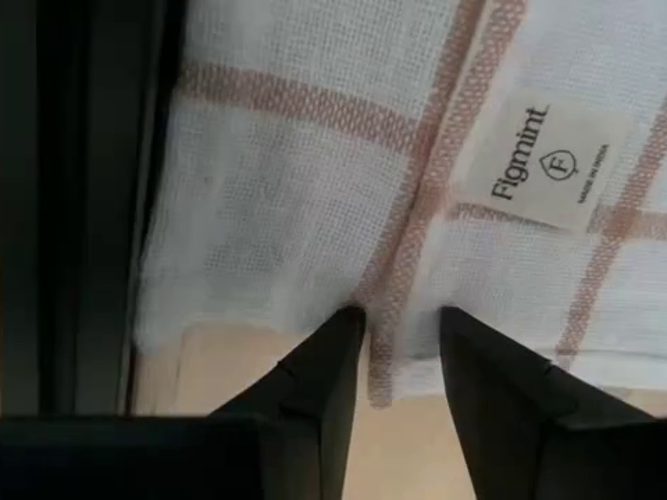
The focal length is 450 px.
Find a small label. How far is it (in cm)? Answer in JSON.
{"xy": [545, 159], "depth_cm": 9.4}
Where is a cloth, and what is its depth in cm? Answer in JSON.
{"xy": [335, 109], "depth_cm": 8.2}
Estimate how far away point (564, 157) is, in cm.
9.5
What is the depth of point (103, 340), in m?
0.085
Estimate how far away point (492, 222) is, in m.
0.099
